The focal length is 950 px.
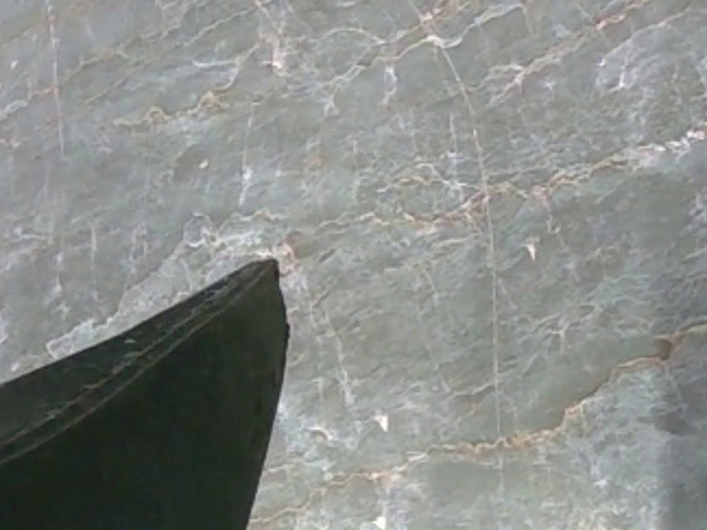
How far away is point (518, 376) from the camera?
227mm

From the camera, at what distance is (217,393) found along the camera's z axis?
0.417ft

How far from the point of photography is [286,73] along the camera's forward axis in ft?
0.984

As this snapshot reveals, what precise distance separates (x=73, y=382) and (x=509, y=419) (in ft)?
0.457

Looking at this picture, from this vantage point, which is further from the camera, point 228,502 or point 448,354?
point 448,354

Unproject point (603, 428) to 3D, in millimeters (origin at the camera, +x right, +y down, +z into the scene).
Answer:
(57, 37, 211)

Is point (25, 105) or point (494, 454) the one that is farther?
point (25, 105)

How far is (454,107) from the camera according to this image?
0.846 feet

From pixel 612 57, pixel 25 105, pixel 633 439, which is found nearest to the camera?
pixel 633 439

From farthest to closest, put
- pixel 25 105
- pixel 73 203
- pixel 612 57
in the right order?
pixel 25 105 → pixel 73 203 → pixel 612 57

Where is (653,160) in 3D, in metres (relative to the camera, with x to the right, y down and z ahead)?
(0.072, -0.025, 0.218)

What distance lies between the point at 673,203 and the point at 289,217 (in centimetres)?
11.6

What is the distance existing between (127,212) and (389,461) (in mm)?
132

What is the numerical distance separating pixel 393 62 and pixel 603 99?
70 mm

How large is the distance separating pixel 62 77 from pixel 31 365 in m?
0.105

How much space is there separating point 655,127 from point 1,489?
176 millimetres

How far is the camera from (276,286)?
14.9 cm

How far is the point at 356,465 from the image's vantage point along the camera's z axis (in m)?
0.248

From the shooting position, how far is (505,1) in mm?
257

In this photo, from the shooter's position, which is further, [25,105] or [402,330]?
[25,105]

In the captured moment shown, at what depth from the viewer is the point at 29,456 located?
88 millimetres

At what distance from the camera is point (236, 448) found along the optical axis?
0.135 metres

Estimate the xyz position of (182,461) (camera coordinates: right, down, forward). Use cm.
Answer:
(-1.8, 2.2, 11.7)
